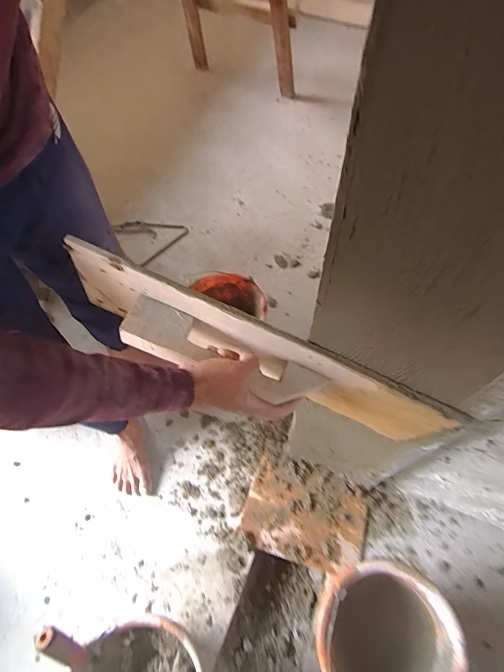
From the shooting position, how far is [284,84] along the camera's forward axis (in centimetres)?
163.3

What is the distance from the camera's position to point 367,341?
386mm

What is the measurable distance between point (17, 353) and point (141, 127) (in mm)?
1709

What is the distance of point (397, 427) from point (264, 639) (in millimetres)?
636

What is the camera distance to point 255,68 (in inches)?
67.52

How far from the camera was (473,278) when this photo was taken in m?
0.261

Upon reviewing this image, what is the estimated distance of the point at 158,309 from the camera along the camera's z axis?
464mm

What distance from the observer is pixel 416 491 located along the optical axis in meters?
0.900

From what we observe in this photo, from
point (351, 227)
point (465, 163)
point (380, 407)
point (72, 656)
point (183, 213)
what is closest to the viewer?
point (465, 163)

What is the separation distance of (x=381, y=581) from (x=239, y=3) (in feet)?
6.499

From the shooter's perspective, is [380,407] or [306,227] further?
[306,227]

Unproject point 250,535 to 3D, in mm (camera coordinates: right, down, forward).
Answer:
(-4, 464, 868)

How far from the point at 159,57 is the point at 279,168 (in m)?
0.973

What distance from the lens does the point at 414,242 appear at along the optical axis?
0.257m

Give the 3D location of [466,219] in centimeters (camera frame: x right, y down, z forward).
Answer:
(13.0, -7.0, 22.7)

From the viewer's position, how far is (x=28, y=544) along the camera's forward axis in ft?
2.913

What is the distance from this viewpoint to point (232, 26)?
1.698m

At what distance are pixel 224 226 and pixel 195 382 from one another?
1.052 meters

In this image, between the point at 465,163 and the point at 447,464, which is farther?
the point at 447,464

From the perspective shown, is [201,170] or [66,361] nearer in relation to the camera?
[66,361]

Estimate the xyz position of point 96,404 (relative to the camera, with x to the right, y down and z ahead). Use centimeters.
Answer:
(-15.0, 6.7, 36.2)

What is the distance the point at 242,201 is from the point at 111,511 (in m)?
1.111

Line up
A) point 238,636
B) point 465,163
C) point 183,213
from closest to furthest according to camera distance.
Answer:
point 465,163 < point 238,636 < point 183,213
